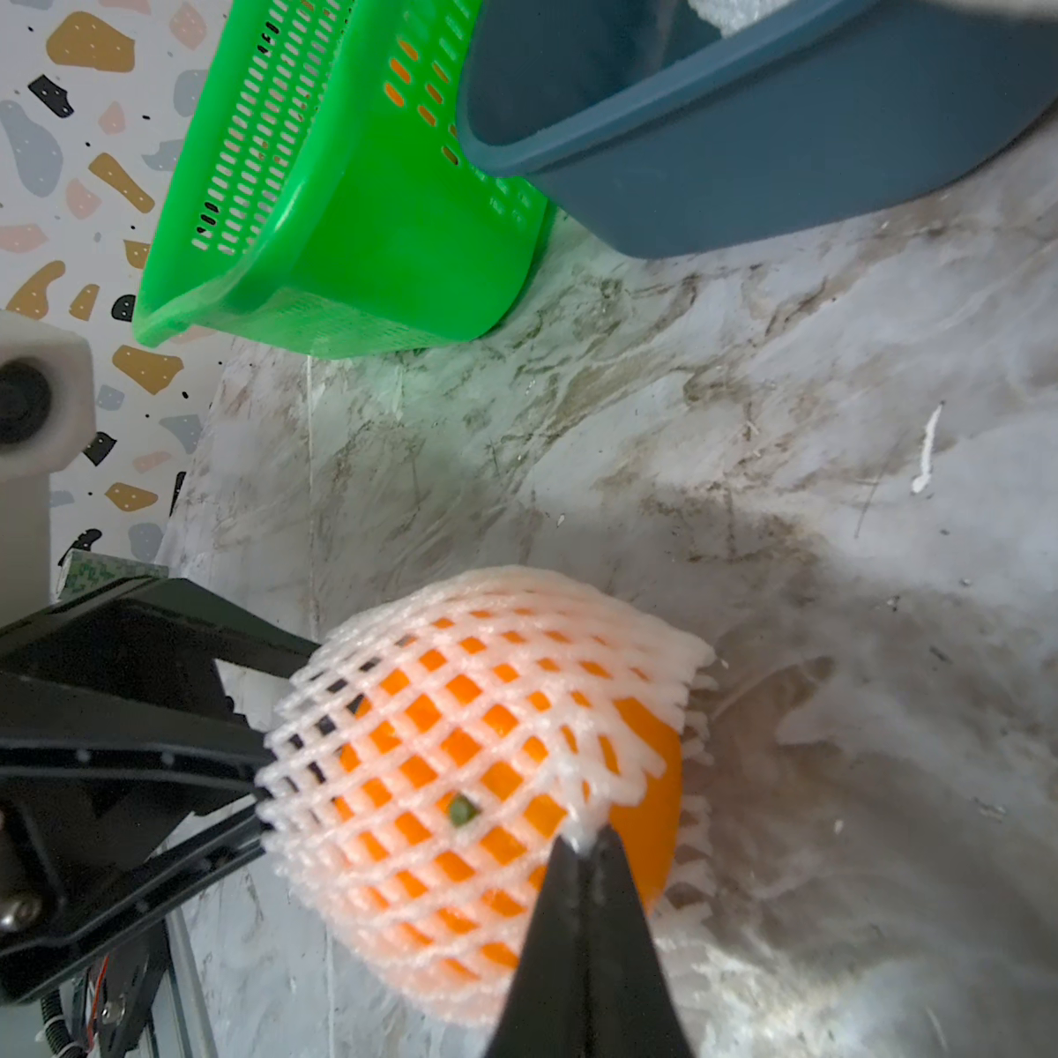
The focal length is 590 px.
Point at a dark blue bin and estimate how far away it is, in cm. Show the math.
Pixel: (696, 141)
Opposite edges: (458, 128), (1024, 128)
Size in pixels = 1024 - 458 = 566 px
True size ≈ 13.7 cm
Depth = focal length * true size / size in pixels = 590 * 13.7 / 566 = 14.3 cm
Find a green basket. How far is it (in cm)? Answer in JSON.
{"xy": [338, 240], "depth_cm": 18.6}
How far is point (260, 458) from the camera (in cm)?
42.6
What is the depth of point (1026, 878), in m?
0.102
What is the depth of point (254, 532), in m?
0.396
